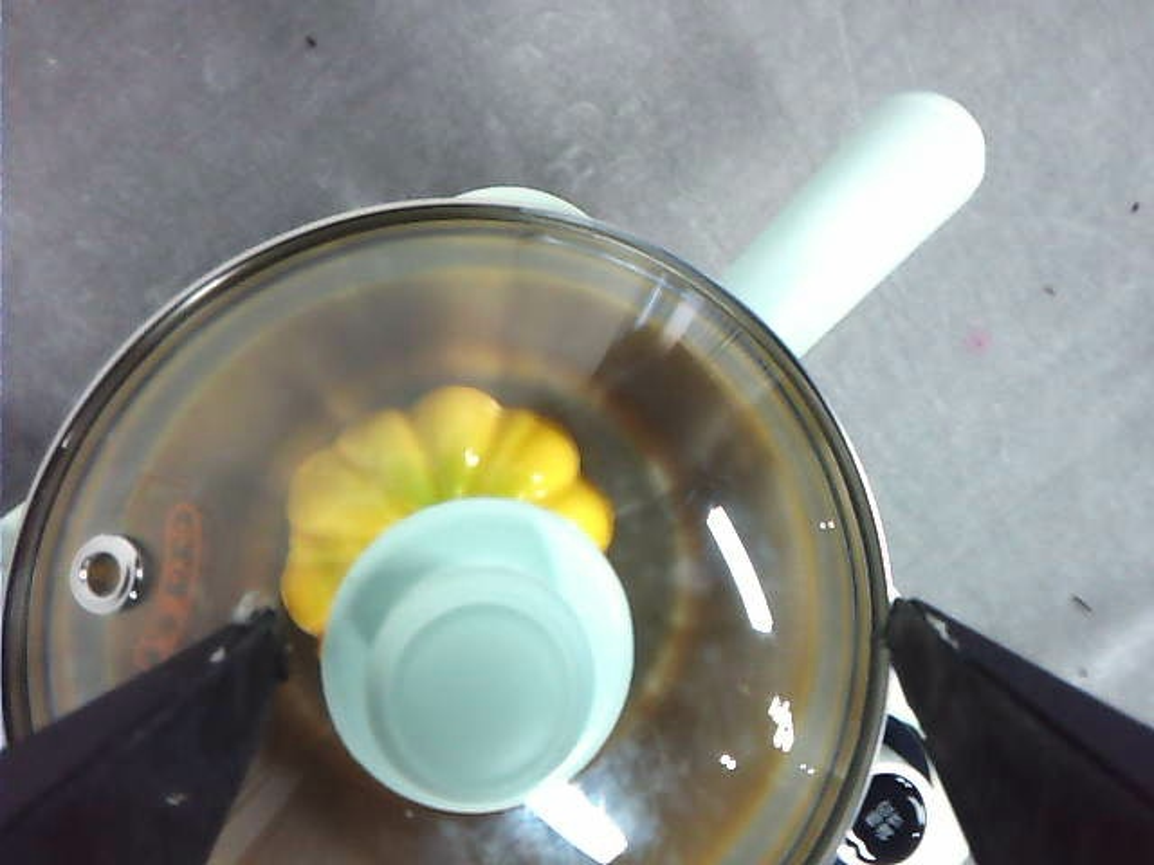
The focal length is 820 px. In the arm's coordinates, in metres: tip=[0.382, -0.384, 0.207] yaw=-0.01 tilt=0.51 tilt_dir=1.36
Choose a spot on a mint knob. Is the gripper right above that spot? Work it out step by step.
Mint knob: at (476, 649)
Going straight down, the gripper lands at: (596, 629)
Error right in the image ≈ -0.018 m
Error up in the image ≈ 0.000 m
Image right, in the arm's axes = (cos(yaw), sin(yaw)) = (cos(-0.01), sin(-0.01)) = (1.000, -0.010)
Image up, in the arm's axes = (-sin(yaw), cos(yaw)) = (0.010, 1.000)
Move = error right × image right + error up × image up = -0.018 × (1.000, -0.010) + 0.000 × (0.010, 1.000) = (-0.018, 0.000) m
Goal = tip + move = (0.382, -0.384) + (-0.018, 0.000) = (0.364, -0.384) m
Length of the move = √((-0.018)² + 0.000²) = 0.018 m
Lined up (within 0.02 m)? 0.018 < 0.02, so yes
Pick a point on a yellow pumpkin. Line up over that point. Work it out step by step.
Yellow pumpkin: at (449, 460)
Going straight down, the gripper lands at: (596, 629)
Error right in the image ≈ -0.024 m
Error up in the image ≈ 0.029 m
Image right, in the arm's axes = (cos(yaw), sin(yaw)) = (cos(-0.01), sin(-0.01)) = (1.000, -0.010)
Image up, in the arm's axes = (-sin(yaw), cos(yaw)) = (0.010, 1.000)
Move = error right × image right + error up × image up = -0.024 × (1.000, -0.010) + 0.029 × (0.010, 1.000) = (-0.024, 0.029) m
Goal = tip + move = (0.382, -0.384) + (-0.024, 0.029) = (0.358, -0.355) m
Length of the move = √((-0.024)² + 0.029²) = 0.038 m
Lined up before the move (within 0.02 m)? 0.038 ≥ 0.02, so no
